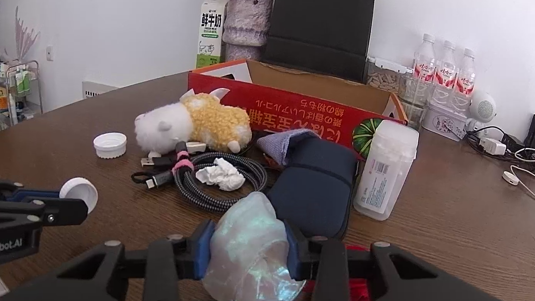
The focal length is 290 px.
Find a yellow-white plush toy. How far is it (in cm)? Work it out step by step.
Pixel: (198, 118)
Opposite edges: (135, 124), (249, 120)
Span in the image = √((249 - 135)² + (124 - 120)²) = 114 px
True span ≈ 13.1 cm
Distance = focal length × true span / span in the image = 290 × 13.1 / 114 = 33.3 cm
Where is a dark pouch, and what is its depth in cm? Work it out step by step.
Pixel: (312, 193)
Opposite edges: (276, 179), (352, 195)
Span in the image = √((352 - 276)² + (195 - 179)²) = 78 px
True span ≈ 6.9 cm
Distance = focal length × true span / span in the image = 290 × 6.9 / 78 = 25.7 cm
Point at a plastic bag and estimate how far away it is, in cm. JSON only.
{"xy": [247, 269], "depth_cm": 11.3}
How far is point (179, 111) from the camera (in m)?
0.32
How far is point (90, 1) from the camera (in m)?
1.04
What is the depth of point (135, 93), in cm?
54.8
